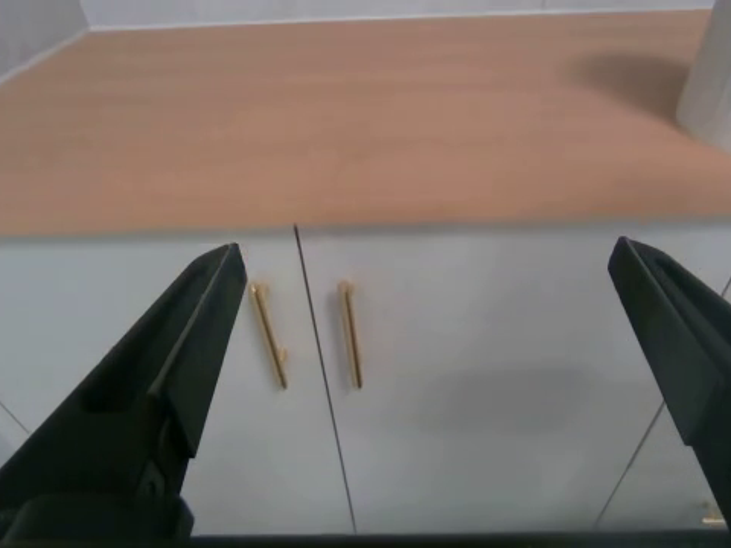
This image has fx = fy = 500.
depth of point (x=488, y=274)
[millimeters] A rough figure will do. 420
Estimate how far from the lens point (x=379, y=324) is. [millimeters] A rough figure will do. 473
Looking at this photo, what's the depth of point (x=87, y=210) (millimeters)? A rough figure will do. 397
